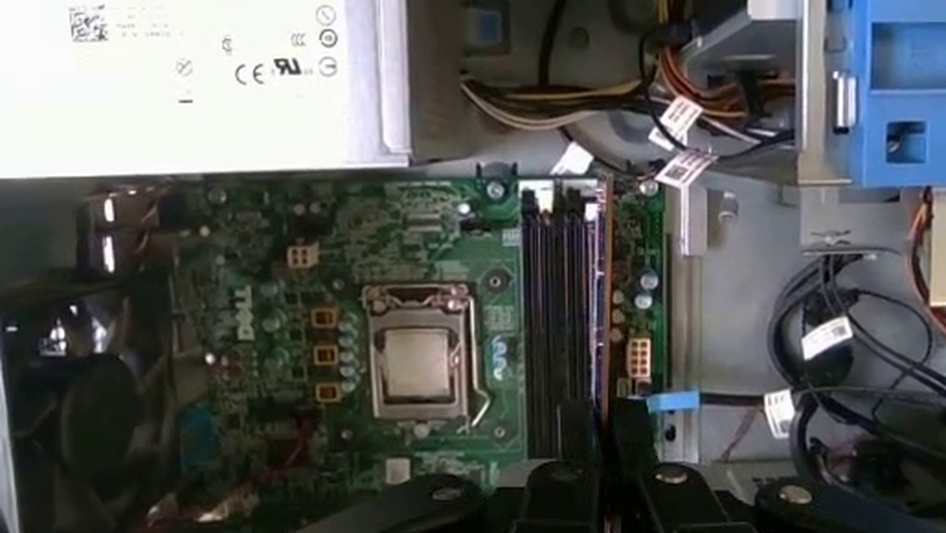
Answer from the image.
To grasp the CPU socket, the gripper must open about 5.0 centimetres.
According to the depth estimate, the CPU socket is 34.6 centimetres from the camera.
